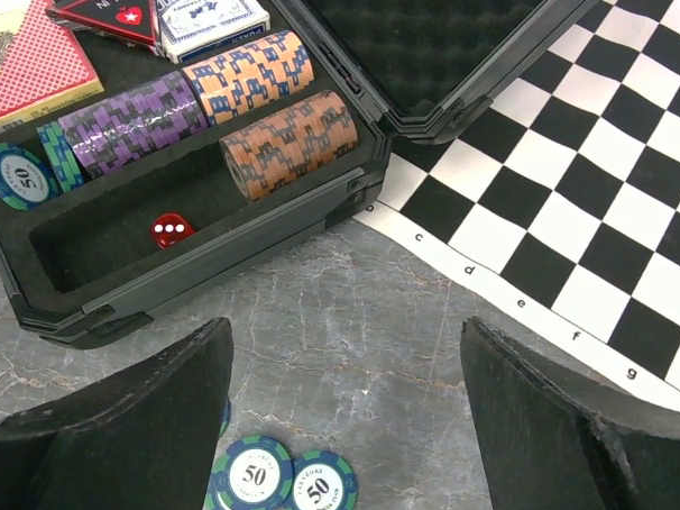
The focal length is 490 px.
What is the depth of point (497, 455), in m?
0.113
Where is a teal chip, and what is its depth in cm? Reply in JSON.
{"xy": [21, 180], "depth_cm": 24.7}
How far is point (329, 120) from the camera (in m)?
0.257
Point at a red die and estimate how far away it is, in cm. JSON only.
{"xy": [170, 230], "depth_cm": 24.9}
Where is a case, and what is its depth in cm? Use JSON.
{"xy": [417, 61], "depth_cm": 28.6}
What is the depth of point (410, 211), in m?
0.313
